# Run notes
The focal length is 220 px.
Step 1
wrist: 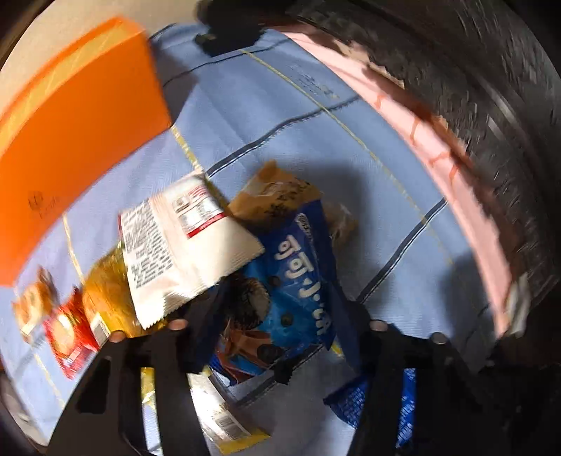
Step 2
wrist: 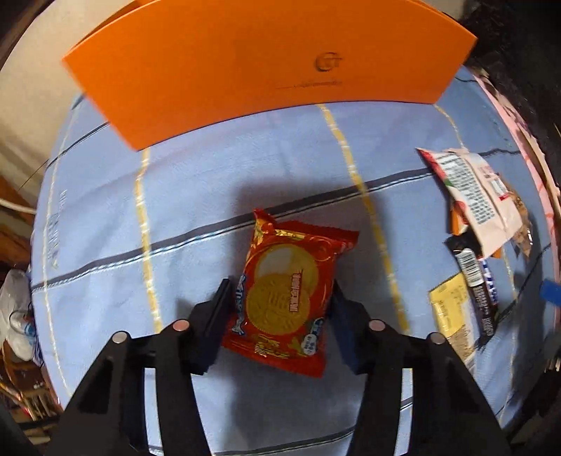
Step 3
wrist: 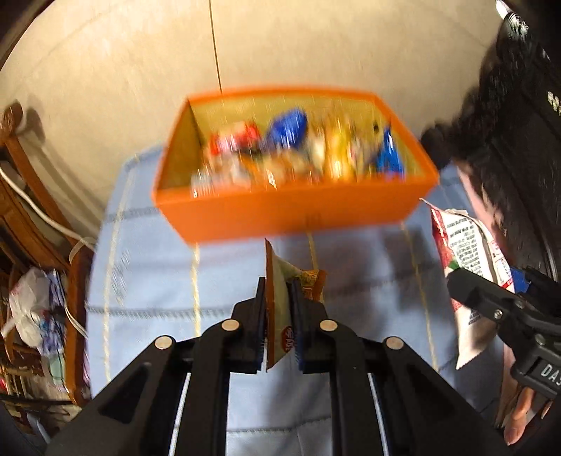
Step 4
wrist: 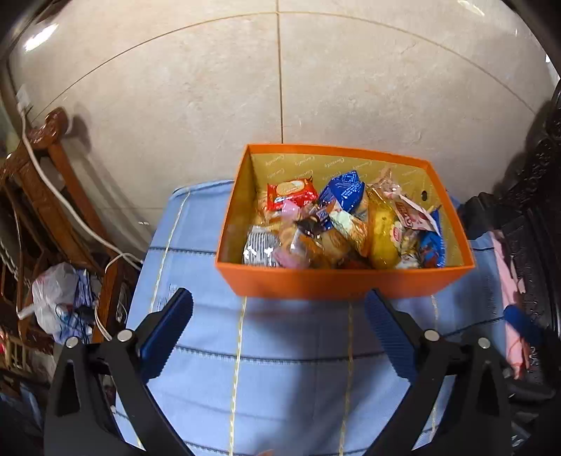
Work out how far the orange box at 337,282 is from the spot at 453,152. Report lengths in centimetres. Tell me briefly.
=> Approximately 33.4 centimeters.
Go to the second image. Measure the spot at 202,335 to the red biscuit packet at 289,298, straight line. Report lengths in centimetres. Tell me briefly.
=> Best guess: 4.6 centimeters.
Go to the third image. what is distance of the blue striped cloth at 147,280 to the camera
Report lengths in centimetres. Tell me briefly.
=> It's about 26.5 centimeters away.
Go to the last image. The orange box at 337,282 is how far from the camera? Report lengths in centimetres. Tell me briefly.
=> Roughly 22.9 centimeters.
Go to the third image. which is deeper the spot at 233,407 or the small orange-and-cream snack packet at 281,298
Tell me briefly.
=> That's the spot at 233,407.
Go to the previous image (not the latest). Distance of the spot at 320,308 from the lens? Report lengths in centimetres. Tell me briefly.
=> Roughly 9.2 centimeters from the viewpoint.
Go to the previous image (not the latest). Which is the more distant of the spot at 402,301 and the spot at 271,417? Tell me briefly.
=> The spot at 402,301, by depth.
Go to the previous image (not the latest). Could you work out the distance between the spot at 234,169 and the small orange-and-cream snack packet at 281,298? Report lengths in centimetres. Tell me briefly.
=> About 17.5 centimeters, straight-line.
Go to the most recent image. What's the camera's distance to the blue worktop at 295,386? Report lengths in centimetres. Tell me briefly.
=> Maybe 23.9 centimeters.
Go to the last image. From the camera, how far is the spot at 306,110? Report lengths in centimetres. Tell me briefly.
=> Estimated at 27.9 centimeters.
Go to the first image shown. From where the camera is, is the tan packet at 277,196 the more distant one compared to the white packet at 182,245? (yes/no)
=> Yes.
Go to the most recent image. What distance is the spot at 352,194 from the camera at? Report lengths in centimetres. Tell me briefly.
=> About 30.6 centimeters.
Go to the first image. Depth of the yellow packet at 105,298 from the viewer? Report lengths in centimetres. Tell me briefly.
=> 10.3 centimeters from the camera.
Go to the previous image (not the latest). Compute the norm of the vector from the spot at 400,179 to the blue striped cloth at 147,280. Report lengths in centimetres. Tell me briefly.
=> The distance is about 35.3 centimeters.
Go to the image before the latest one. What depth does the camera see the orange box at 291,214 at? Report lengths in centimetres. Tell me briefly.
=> 24.4 centimeters.
